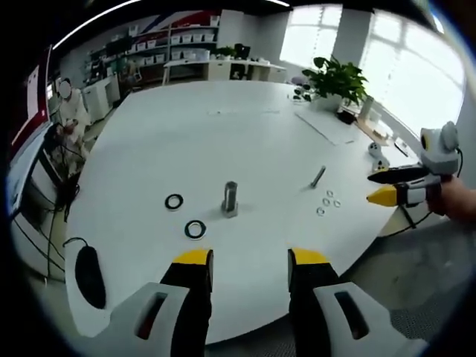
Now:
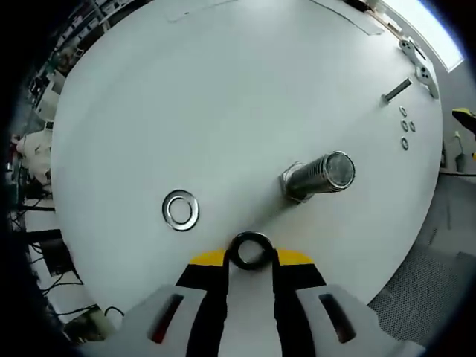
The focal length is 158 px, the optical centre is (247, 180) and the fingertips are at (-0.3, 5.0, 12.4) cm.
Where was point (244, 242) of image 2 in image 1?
[194, 223]
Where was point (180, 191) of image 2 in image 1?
[178, 195]
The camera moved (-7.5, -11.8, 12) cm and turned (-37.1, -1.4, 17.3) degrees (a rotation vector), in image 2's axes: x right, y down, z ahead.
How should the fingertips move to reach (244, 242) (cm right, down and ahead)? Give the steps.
Same point in image 1: (194, 223)
Lens distortion: small
Without the rotation = (194, 223) rotated by (37.1, 1.4, -17.3) degrees = (197, 132)
Disparity in y = 132 - 242 = -110 px
Pixels from centre = 132 - 180 = -48 px
Depth = (focal length · move down - pixels from centre · move ahead) / disparity = (158 · (-11.8) - (-48) · 12) / (-110) = (-1864.4 - (-576)) / (-110) = -1288.4 / (-110) = 11.7 cm
Right of the camera ≈ -0.3 cm
Down from the camera ≈ 4.8 cm
From the fingertips = (right, down, depth) - fingertips = (-0.3, 4.8, 11.7) - (-0.3, 5.0, 12.4) = (0.0, -0.2, -0.7) cm
Between the fingers? yes
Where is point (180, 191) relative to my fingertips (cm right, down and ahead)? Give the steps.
Same point in image 1: (178, 195)
Lens distortion: small
Without the rotation = (178, 195) rotated by (37.1, 1.4, -17.3) degrees = (166, 109)
Disparity in y = 109 - 191 = -82 px
Pixels from centre = 109 - 180 = -71 px
Depth = (focal length · move down - pixels from centre · move ahead) / disparity = (158 · (-11.8) - (-71) · 12) / (-82) = (-1864.4 - (-852)) / (-82) = -1012.4 / (-82) = 12.3 cm
Right of the camera ≈ -5.6 cm
Down from the camera ≈ 0.9 cm
From the fingertips = (right, down, depth) - fingertips = (-5.6, 0.9, 12.3) - (-0.3, 5.0, 12.4) = (-5.3, -4.1, -0.1) cm
Between the fingers? no
